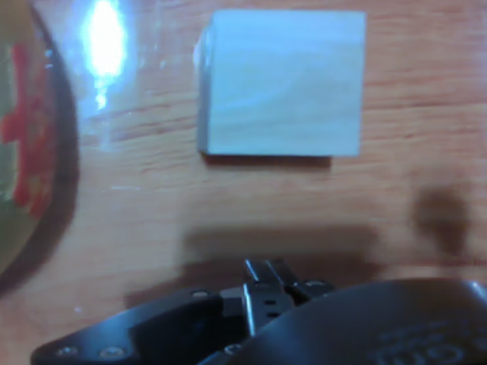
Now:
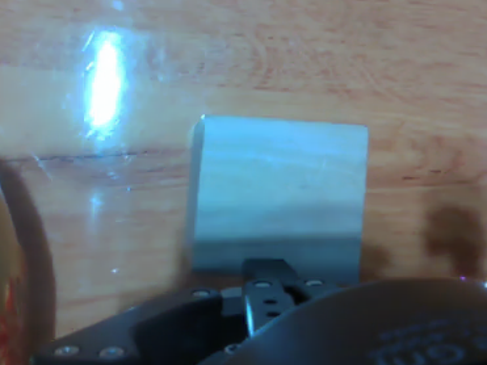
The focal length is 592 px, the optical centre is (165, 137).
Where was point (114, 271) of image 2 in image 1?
[130, 88]
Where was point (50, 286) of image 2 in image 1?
[72, 106]
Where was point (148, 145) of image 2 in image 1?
out of view
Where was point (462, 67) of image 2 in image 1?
out of view
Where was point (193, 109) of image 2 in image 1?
out of view
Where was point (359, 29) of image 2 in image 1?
out of view
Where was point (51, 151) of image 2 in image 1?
out of view
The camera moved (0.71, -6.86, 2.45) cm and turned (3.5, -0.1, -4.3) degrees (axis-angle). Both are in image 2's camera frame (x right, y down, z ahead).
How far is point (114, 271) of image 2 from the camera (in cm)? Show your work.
Same point in image 1: (130, 88)
Lens distortion: small
Without the rotation = (130, 88) rotated by (-3.5, 0.1, 4.3) degrees = (134, 122)
Disparity in y = 122 - 271 = -149 px
Pixels from centre = 122 - 137 = -15 px
Depth = (focal length * move down - pixels from centre * move ahead) / disparity = (592 * (-6.86) - (-15) * 2.45) / (-149) = (-4061.12 - (-36.75)) / (-149) = -4024.37 / (-149) = 27.0 cm
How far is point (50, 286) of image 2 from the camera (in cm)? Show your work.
Same point in image 1: (72, 106)
Lens distortion: small
Without the rotation = (72, 106) rotated by (-3.5, 0.1, 4.3) degrees = (74, 135)
Disparity in y = 135 - 286 = -151 px
Pixels from centre = 135 - 137 = -2 px
Depth = (focal length * move down - pixels from centre * move ahead) / disparity = (592 * (-6.86) - (-2) * 2.45) / (-151) = (-4061.12 - (-4.9)) / (-151) = -4056.22 / (-151) = 26.9 cm
